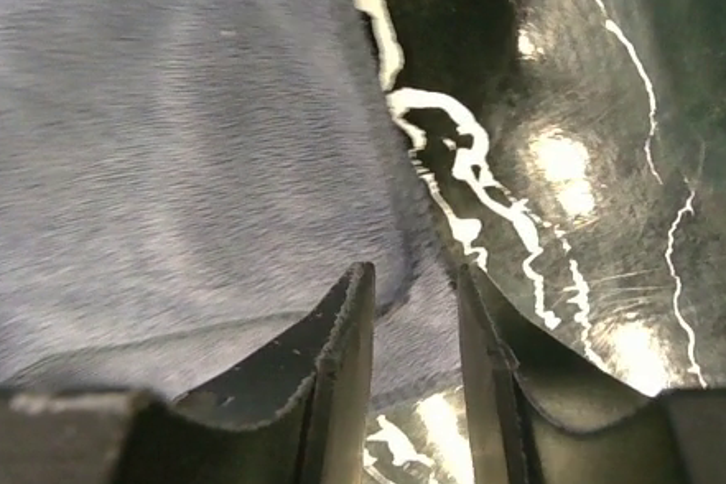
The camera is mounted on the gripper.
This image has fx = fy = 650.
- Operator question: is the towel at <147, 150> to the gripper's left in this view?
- yes
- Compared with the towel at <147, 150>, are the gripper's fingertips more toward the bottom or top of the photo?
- bottom
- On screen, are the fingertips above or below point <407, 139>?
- below
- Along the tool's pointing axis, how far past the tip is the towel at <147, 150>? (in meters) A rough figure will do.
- 0.03 meters
